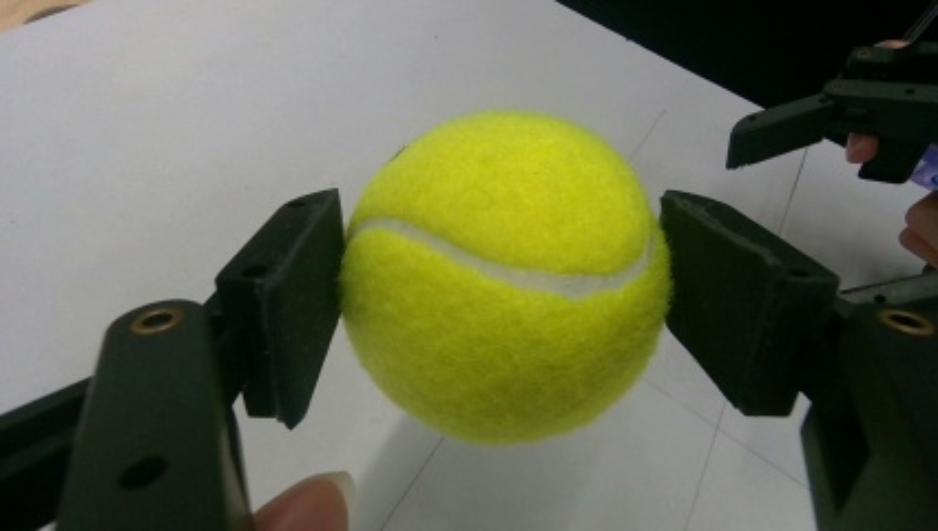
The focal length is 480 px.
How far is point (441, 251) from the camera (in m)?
0.067
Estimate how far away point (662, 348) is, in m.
0.218
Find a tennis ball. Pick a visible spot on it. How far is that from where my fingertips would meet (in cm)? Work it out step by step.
Where the fingertips would meet: at (490, 245), depth ≈ 10.8 cm
Tennis ball: at (505, 279), depth ≈ 6.5 cm
Forward = object depth − fingertip depth = 6.5 − 10.8 = -4.3 cm
Right of the fingertips ≈ 0.0 cm
Down from the fingertips ≈ 0.7 cm
Straight-line distance = √(forward² + right² + down²) = √((-4.3)² + 0.0² + 0.7²) = 4.4 cm
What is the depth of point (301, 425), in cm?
17.0
